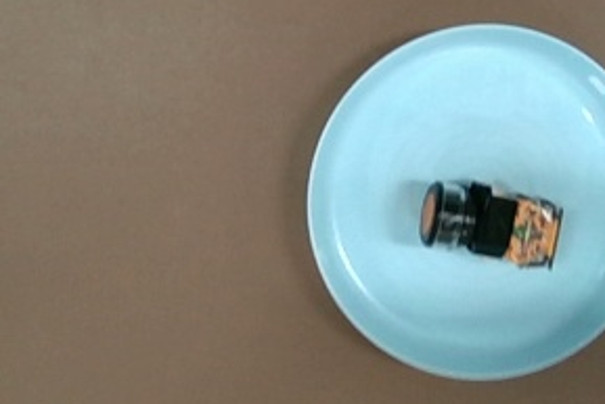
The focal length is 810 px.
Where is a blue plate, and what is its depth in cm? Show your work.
Pixel: (501, 105)
Endpoints: (483, 26), (483, 377)
Size in the image = 377 - 26 = 351 px
Actual size ≈ 18.5 cm
Distance = focal length · actual size / size in the image = 810 · 18.5 / 351 = 42.7 cm
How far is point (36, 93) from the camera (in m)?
0.42
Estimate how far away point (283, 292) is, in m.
0.44
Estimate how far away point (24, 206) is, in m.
0.42
